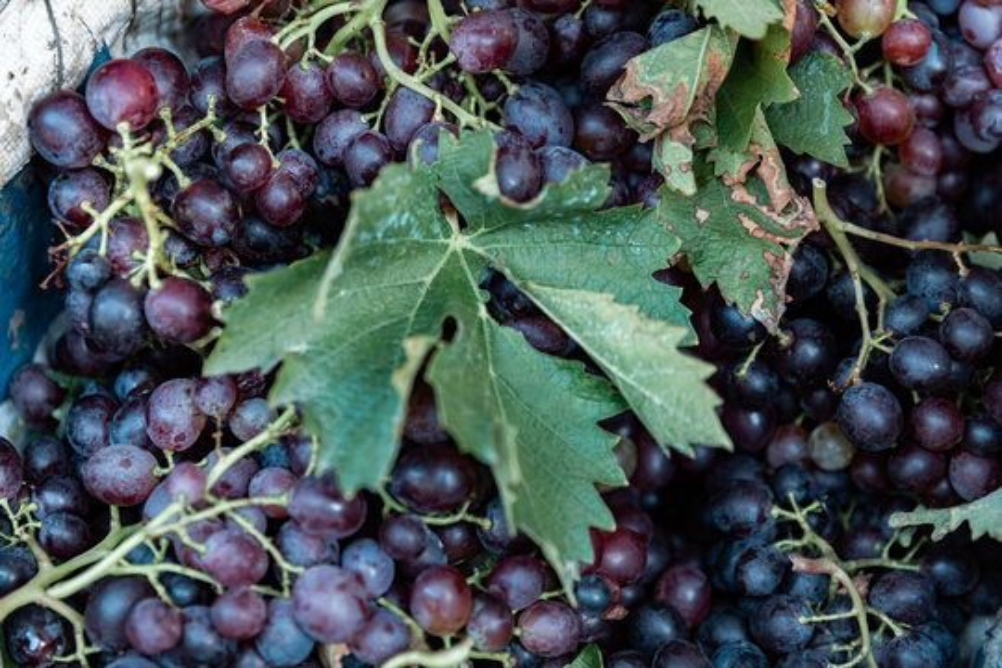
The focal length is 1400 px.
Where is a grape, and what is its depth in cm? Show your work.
Position in the image: (433, 479)
Opposite edges: (390, 483), (475, 475)
Span in pixels = √((475 - 390)² + (483 - 475)²) = 85 px
Actual span ≈ 2.0 cm
Depth = focal length · actual span / span in pixels = 1400 · 2.0 / 85 = 32.9 cm
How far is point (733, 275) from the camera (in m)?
0.368
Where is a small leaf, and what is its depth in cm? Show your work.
Position in the image: (741, 236)
Opposite edges: (698, 166), (783, 308)
Span in pixels = √((783 - 698)² + (308 - 166)²) = 165 px
Actual span ≈ 4.4 cm
Depth = focal length · actual span / span in pixels = 1400 · 4.4 / 165 = 37.3 cm
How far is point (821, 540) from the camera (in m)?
0.387
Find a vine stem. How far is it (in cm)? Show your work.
Position in the image: (854, 273)
Opposite edges: (822, 180), (860, 377)
Span in pixels = √((860 - 822)² + (377 - 180)²) = 201 px
Actual span ≈ 5.5 cm
Depth = focal length · actual span / span in pixels = 1400 · 5.5 / 201 = 38.3 cm
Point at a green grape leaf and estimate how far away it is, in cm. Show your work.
Position in the image: (481, 362)
Opposite edges: (236, 303), (704, 377)
Span in pixels = √((704 - 236)² + (377 - 303)²) = 474 px
Actual span ≈ 11.3 cm
Depth = focal length · actual span / span in pixels = 1400 · 11.3 / 474 = 33.4 cm
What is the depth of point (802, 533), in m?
0.396
